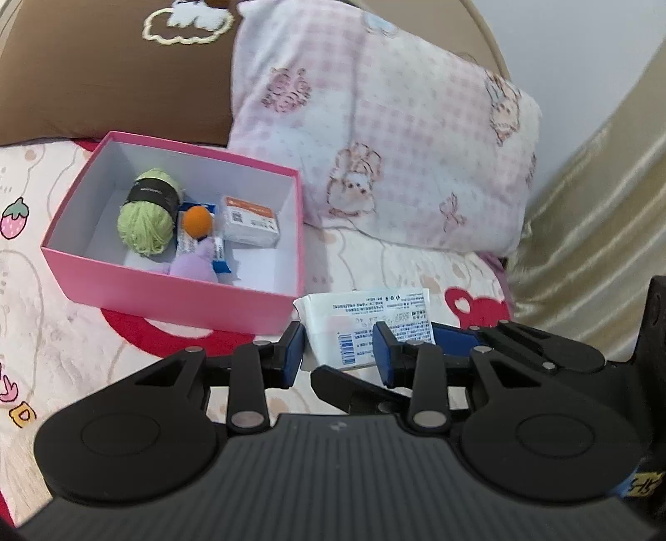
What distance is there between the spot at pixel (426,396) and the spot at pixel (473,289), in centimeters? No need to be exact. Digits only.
58

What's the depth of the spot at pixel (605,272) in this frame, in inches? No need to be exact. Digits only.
24

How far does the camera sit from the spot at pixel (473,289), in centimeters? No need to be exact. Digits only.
59

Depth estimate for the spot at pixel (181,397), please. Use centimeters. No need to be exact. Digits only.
6

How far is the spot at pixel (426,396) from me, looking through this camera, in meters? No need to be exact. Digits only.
0.07

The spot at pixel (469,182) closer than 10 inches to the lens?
no

